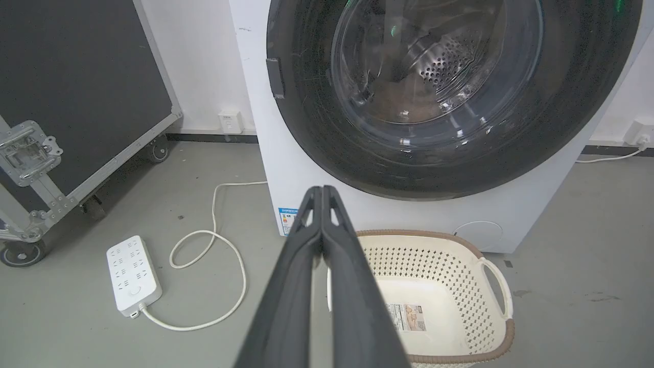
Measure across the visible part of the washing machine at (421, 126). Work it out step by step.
True span ≈ 60.6 cm
Endpoints: (256, 126), (596, 126)
Span in the image = 596 - 256 = 340 px
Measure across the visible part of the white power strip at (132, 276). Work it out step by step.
True span ≈ 10.6 cm
Endpoints: (112, 285), (153, 269)
Span in the image = √((153 - 112)² + (285 - 269)²) = 44 px
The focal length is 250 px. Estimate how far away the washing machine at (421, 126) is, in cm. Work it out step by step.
Distance = focal length · true span / span in the image = 250 · 60.6 / 340 = 44.6 cm
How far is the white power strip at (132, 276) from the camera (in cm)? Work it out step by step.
Distance = focal length · true span / span in the image = 250 · 10.6 / 44 = 60.2 cm
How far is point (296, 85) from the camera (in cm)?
40.4
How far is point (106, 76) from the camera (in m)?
0.78
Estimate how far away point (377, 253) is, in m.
0.58
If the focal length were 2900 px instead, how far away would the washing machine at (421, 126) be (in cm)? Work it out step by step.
Distance = focal length · true span / span in the image = 2900 · 60.6 / 340 = 516.9 cm
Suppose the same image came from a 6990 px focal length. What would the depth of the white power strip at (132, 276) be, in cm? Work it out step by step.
Distance = focal length · true span / span in the image = 6990 · 10.6 / 44 = 1684.0 cm
